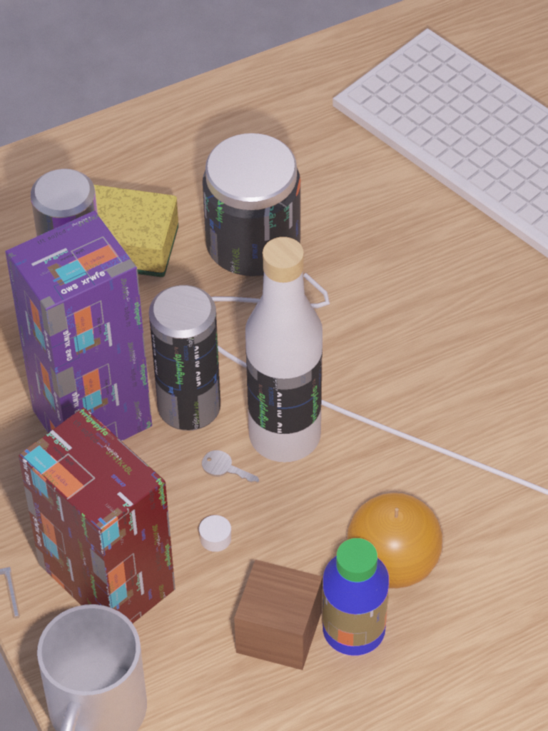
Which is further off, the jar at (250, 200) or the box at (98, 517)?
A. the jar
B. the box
A. the jar
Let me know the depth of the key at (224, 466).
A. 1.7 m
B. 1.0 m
A. 1.7 m
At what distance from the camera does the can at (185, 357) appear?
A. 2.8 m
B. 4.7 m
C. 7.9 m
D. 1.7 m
D. 1.7 m
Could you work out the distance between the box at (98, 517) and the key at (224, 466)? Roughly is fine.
0.2 m
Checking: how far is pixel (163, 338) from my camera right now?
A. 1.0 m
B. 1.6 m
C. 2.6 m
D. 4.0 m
B. 1.6 m
